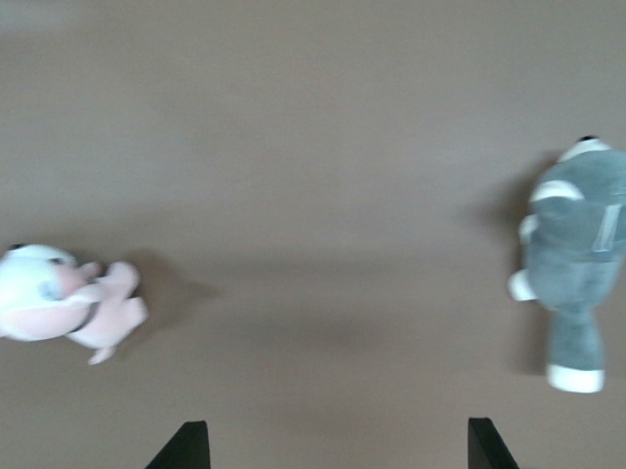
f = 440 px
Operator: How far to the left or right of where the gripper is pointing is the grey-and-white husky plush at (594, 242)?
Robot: That's 9.1 in to the right.
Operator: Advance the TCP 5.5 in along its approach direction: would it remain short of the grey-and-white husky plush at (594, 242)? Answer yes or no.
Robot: Yes
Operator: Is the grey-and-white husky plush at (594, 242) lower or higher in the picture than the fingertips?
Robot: In the picture, the grey-and-white husky plush at (594, 242) appears higher than the fingertips.
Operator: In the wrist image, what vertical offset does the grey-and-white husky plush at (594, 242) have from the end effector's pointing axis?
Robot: The grey-and-white husky plush at (594, 242) is 2.1 in up.
